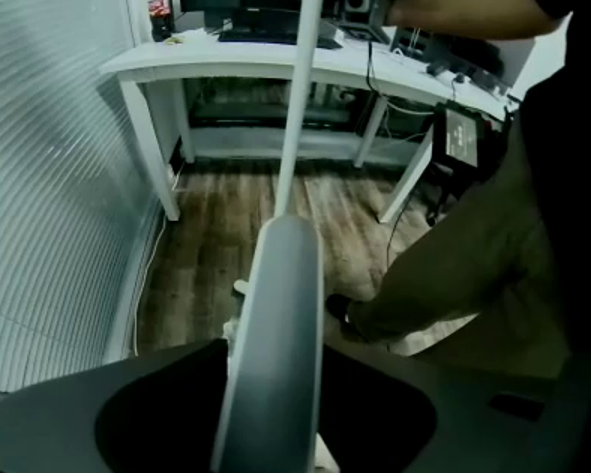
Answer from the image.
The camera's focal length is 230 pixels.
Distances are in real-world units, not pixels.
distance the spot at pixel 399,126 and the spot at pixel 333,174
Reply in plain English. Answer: The distance separating the spot at pixel 399,126 and the spot at pixel 333,174 is roughly 0.831 m.
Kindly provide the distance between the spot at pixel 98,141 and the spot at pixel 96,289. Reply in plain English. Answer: The spot at pixel 98,141 and the spot at pixel 96,289 sit about 0.474 m from each other.
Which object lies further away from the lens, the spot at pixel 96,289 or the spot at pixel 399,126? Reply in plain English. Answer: Between the spot at pixel 96,289 and the spot at pixel 399,126, the more distant from the lens is the spot at pixel 399,126.
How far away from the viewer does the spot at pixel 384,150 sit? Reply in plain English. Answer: In camera coordinates, the spot at pixel 384,150 has a depth of 1.527 m.
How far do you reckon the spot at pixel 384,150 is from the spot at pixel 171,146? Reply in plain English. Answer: Between the spot at pixel 384,150 and the spot at pixel 171,146, the distance is 1.404 m.
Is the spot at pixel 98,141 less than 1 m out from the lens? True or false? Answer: True
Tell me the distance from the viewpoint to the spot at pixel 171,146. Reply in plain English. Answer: The spot at pixel 171,146 has a depth from the camera of 1.113 m.
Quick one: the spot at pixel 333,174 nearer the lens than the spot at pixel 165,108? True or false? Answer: False
